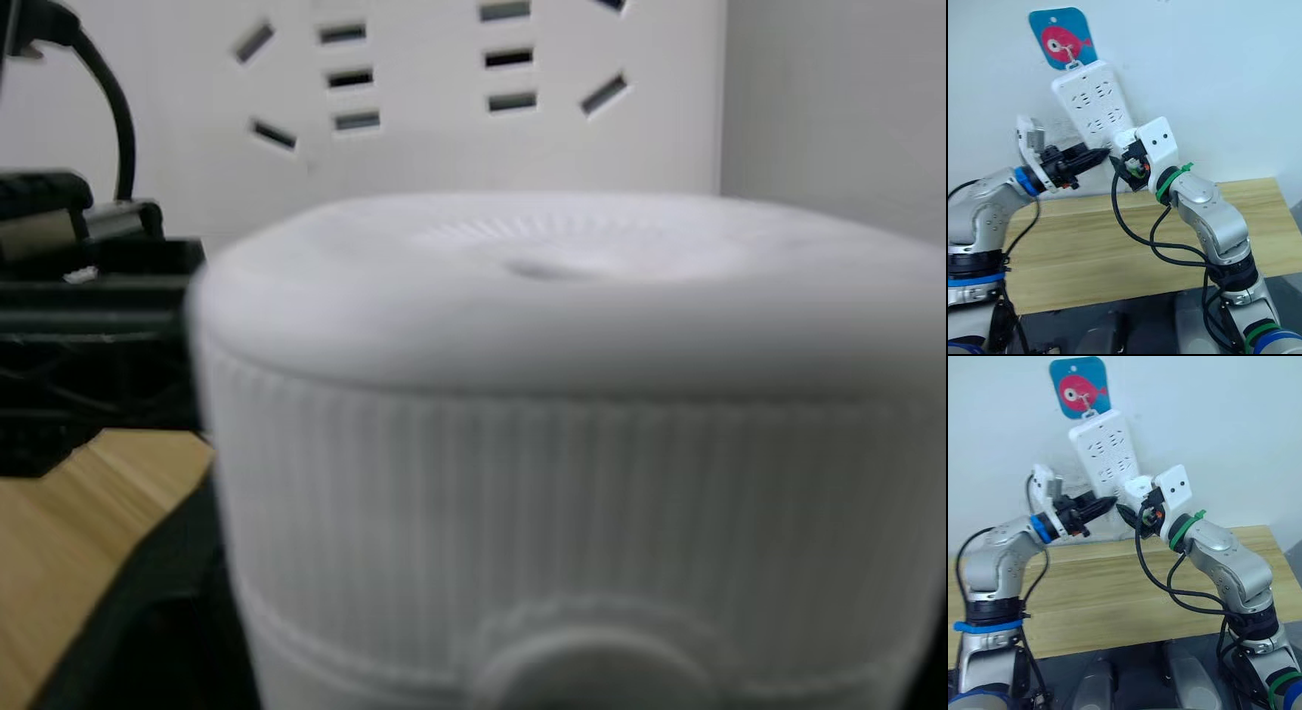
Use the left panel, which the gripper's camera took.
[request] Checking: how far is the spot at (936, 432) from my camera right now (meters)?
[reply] 0.051
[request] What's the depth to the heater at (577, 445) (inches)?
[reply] 2.1
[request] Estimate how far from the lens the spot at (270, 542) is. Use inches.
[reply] 2.4
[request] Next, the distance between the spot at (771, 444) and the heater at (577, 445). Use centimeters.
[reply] 1.8
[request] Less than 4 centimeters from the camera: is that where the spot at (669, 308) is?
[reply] no
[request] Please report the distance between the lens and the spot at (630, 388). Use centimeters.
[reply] 5.6
